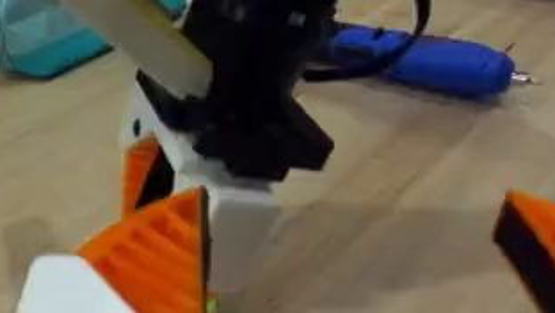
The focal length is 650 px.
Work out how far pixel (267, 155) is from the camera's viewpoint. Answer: From the viewpoint of this photo, pixel (267, 155) is 0.273 metres away.
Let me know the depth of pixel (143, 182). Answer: The z-distance from the camera to pixel (143, 182) is 0.344 metres.
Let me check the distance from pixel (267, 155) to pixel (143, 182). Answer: The distance separating pixel (267, 155) and pixel (143, 182) is roughly 0.099 metres.
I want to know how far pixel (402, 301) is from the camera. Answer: In camera coordinates, pixel (402, 301) has a depth of 0.396 metres.
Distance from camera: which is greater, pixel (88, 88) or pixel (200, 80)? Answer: Of pixel (88, 88) and pixel (200, 80), the camera is farther from pixel (88, 88).
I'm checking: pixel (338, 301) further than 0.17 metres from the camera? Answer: yep
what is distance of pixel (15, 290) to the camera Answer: From where the picture was taken, pixel (15, 290) is about 0.378 metres away.
